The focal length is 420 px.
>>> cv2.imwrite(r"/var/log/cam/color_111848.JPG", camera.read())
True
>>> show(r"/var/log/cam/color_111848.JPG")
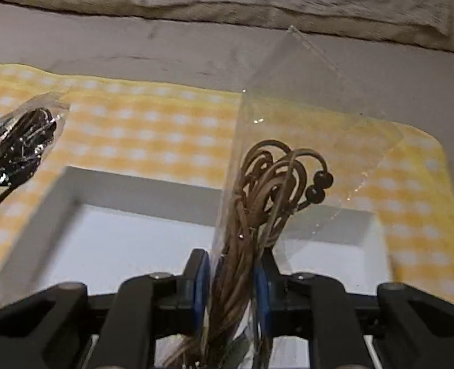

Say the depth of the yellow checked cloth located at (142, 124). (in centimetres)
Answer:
54.1 cm
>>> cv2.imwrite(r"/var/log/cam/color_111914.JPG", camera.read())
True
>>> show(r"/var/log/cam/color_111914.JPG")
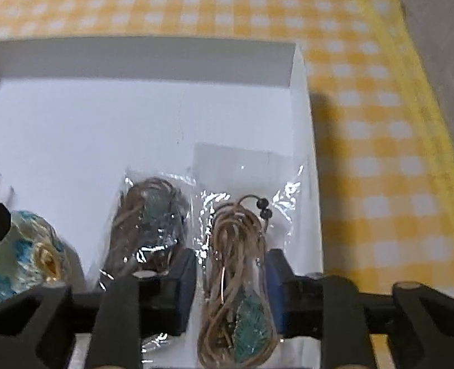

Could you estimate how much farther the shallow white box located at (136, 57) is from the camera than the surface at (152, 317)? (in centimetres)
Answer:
25.9 cm
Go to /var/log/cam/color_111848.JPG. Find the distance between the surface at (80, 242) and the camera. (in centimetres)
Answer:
39.1 cm
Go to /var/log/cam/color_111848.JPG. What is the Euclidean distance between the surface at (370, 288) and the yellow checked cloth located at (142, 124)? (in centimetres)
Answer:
35.1 cm
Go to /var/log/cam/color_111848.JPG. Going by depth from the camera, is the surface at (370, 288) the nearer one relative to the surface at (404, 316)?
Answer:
no
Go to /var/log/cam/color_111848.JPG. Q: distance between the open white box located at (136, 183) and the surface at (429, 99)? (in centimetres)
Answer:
53.3 cm
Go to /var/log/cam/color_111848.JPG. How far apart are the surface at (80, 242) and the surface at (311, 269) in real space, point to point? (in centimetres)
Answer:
22.6 cm
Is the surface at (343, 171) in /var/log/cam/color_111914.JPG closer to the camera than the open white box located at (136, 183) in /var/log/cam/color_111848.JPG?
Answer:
yes
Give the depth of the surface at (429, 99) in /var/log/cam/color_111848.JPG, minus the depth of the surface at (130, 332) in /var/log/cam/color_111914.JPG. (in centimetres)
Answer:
58.7 cm
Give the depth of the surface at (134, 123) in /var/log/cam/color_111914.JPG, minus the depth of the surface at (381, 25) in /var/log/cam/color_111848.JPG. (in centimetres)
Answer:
-46.1 cm
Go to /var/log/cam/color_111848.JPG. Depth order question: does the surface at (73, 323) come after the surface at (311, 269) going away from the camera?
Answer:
no
